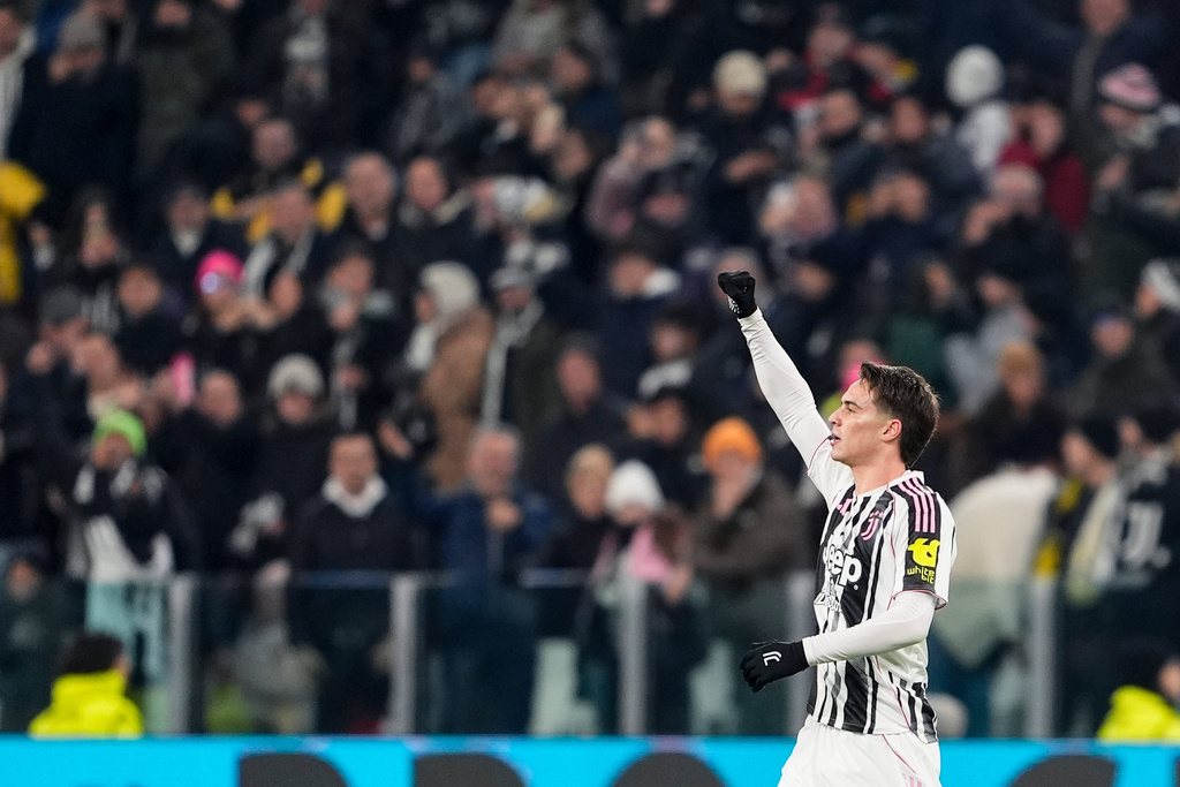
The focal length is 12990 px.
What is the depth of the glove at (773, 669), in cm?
3130.0
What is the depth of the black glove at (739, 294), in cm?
3140.0
